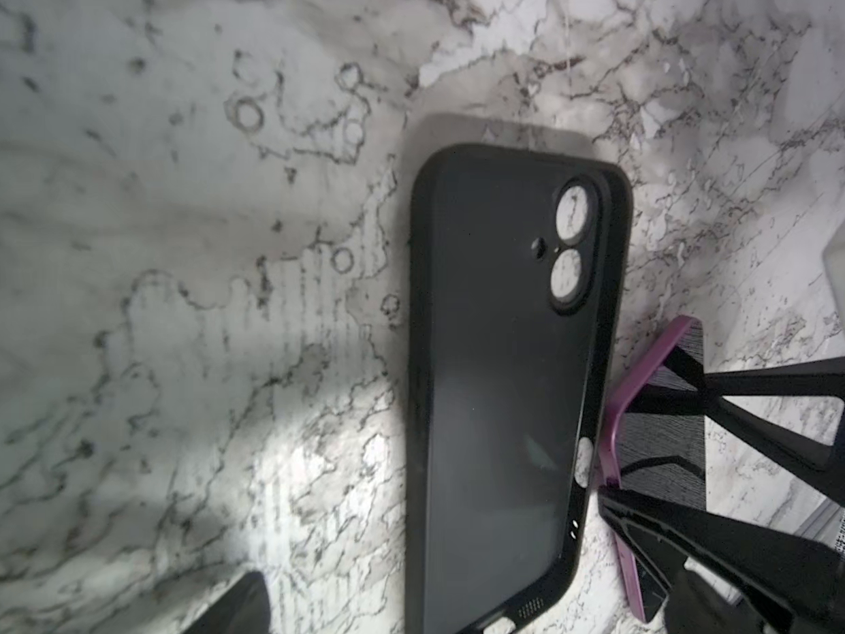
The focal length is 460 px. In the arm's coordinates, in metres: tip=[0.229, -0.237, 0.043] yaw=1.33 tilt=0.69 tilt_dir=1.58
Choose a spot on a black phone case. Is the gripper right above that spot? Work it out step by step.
Black phone case: at (494, 334)
Where the gripper would land: (371, 506)
Error right in the picture ≈ 0.039 m
Error up in the picture ≈ 0.038 m
Picture right, in the arm's axes = (cos(yaw), sin(yaw)) = (cos(1.33), sin(1.33)) = (0.238, 0.971)
Picture up, in the arm's axes = (-sin(yaw), cos(yaw)) = (-0.971, 0.238)
Move = error right · picture right + error up · picture up = 0.039 · (0.238, 0.971) + 0.038 · (-0.971, 0.238) = (-0.028, 0.047) m
Target = tip + move = (0.229, -0.237) + (-0.028, 0.047) = (0.201, -0.190) m
Length of the move = √((-0.028)² + 0.047²) = 0.055 m
Lined up (within 0.02 m)? 0.055 ≥ 0.02, so no
